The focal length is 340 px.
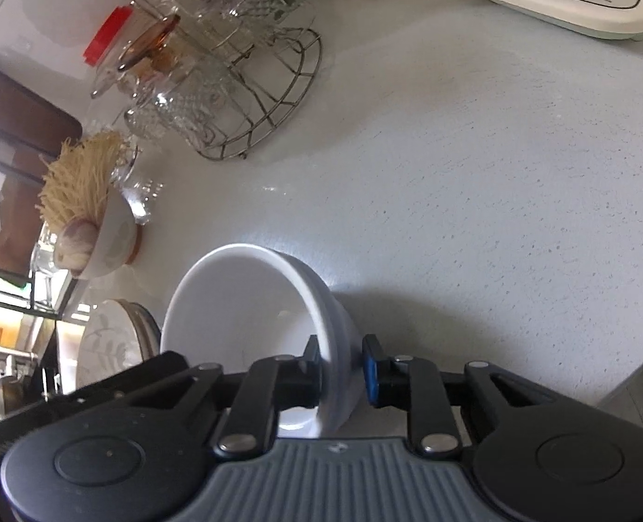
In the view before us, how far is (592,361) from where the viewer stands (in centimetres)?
11.7

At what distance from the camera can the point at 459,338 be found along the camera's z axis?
158 mm

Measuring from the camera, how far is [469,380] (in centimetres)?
8.3

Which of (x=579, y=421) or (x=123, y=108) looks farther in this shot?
(x=123, y=108)

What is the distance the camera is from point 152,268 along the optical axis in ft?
1.094

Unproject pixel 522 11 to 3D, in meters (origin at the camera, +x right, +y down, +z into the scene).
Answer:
(0.141, -0.180, 0.164)

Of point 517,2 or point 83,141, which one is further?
point 83,141

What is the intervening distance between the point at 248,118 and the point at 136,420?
0.909 ft

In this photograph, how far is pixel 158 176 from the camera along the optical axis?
0.384m

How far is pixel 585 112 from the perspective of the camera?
0.460ft

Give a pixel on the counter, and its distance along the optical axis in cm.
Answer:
(497, 207), 16.2 cm

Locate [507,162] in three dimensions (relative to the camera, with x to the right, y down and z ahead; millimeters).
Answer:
(102, -55, 164)

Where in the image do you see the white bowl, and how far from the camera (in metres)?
[247,309], 0.179 metres

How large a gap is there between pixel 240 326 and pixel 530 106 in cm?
21.3

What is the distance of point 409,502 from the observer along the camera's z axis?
4.1cm

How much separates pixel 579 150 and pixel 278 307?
189 millimetres

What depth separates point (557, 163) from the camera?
14.7 centimetres

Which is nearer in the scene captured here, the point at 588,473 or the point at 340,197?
the point at 588,473

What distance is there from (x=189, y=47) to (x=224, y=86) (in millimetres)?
44
